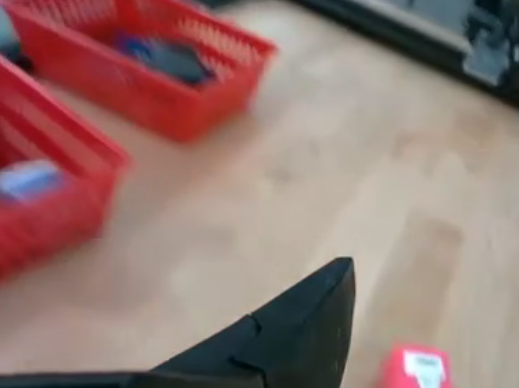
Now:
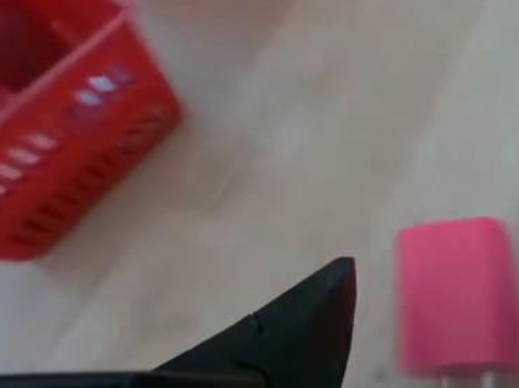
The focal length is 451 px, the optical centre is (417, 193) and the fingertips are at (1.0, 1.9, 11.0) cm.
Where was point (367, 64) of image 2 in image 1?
[255, 233]
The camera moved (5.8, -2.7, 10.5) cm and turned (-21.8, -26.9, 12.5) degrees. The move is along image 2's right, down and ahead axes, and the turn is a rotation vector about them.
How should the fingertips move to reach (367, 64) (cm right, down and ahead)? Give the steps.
Match in image 1: (255, 233)
Lens distortion: small
Without the rotation = (255, 233) rotated by (21.8, 26.9, -12.5) degrees = (466, 69)
Disparity in x = 466 − 367 = 99 px
Pixels from centre = 466 − 417 = 49 px
Depth = (focal length × move right − pixels from centre × move ahead) ÷ disparity = (451 × 5.8 − 49 × 10.5) ÷ 99 = (2615.8 − 514.5) ÷ 99 = 2101.3 ÷ 99 = 21.2 cm
Right of the camera = (x − centre x) × depth ÷ focal length = (367 − 417) × 21.2 ÷ 451 = -2.4 cm
Down from the camera = (y − centre y) × depth ÷ focal length = (64 − 193) × 21.2 ÷ 451 = -6.1 cm
From the fingertips = (right, down, depth) − fingertips = (-2.4, -6.1, 21.2) − (1.0, 1.9, 11.0) = (-3.4, -8.0, 10.2) cm
Between the fingers? no
